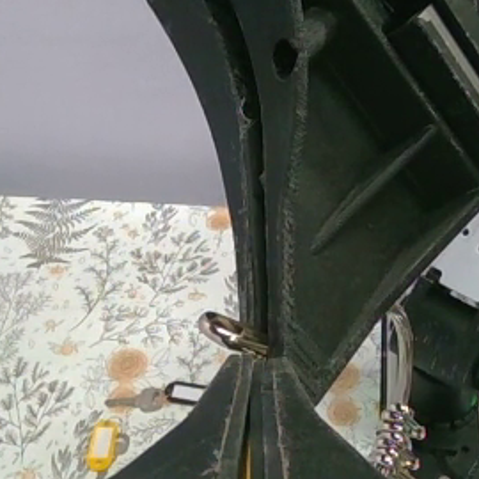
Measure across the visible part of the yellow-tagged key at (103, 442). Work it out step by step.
Physical span ≈ 4.7 cm
Endpoints: (98, 472), (107, 420)
Span in pixels = √((107 - 98)² + (472 - 420)²) = 53 px
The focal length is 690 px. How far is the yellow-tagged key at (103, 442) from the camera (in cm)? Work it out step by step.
Distance = focal length × physical span / span in pixels = 690 × 4.7 / 53 = 61.2 cm
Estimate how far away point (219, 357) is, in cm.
66.9
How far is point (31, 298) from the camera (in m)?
0.731
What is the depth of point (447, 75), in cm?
17.1
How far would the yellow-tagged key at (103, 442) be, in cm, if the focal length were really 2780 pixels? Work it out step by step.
Distance = focal length × physical span / span in pixels = 2780 × 4.7 / 53 = 246.5 cm
